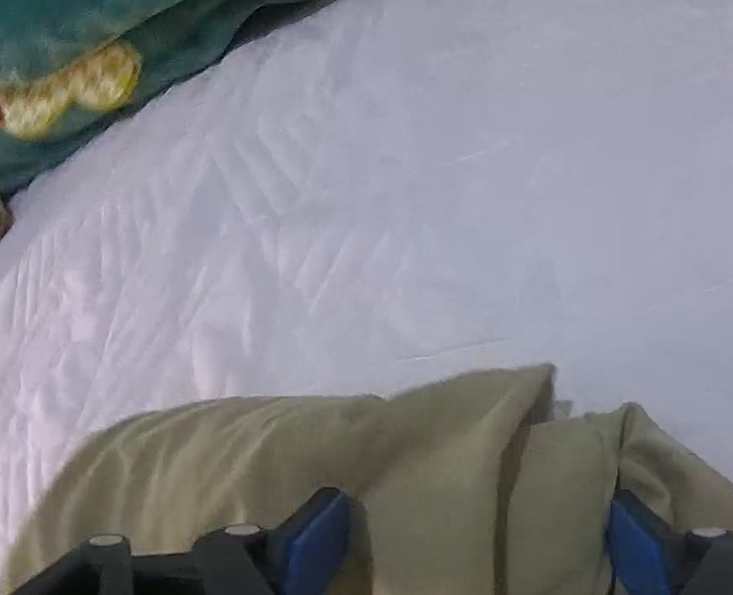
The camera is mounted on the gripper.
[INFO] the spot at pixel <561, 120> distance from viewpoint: 29.8 cm
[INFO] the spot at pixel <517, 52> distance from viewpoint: 37.1 cm
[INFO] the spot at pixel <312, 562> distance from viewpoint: 10.3 cm
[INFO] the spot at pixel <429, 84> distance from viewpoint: 38.9 cm
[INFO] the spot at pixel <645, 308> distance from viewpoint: 19.7 cm
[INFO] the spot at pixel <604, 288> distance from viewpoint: 21.2 cm
